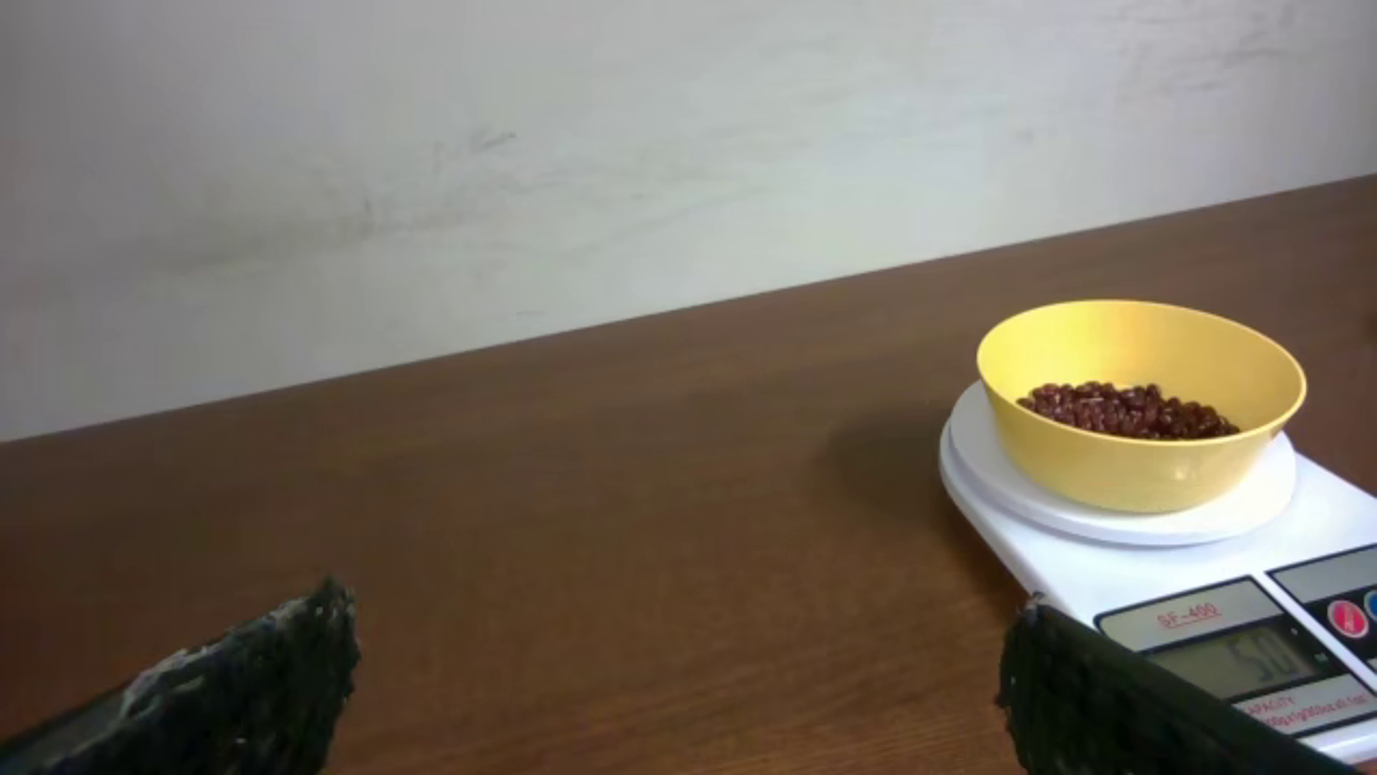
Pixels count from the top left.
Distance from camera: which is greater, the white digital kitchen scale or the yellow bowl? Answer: The yellow bowl.
